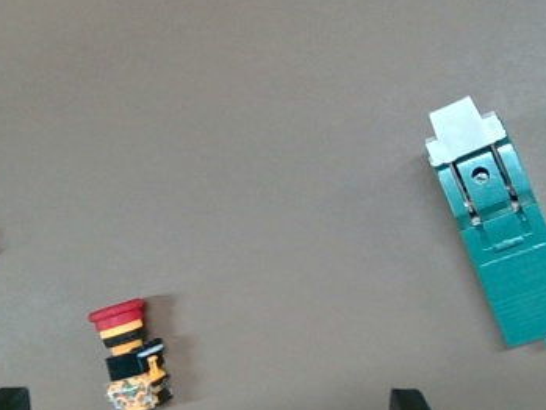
dist pixel (473, 349) to pixel (379, 409) (mm): 68
distance camera to pixel (243, 313) (mm): 406
pixel (379, 409) z-depth (mm): 372
pixel (204, 72) observed depth (mm): 425
camera range to pixel (310, 240) (mm): 392
depth at pixel (85, 13) (mm): 462
